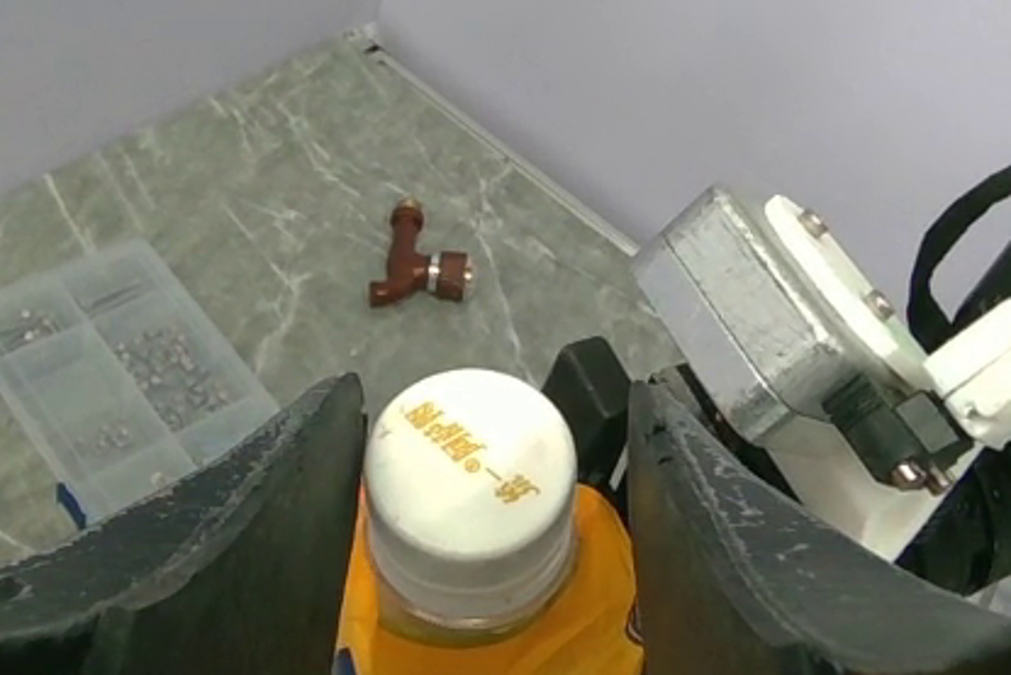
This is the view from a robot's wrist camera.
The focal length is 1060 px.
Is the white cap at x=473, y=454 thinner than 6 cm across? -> yes
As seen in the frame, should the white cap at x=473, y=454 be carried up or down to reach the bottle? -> down
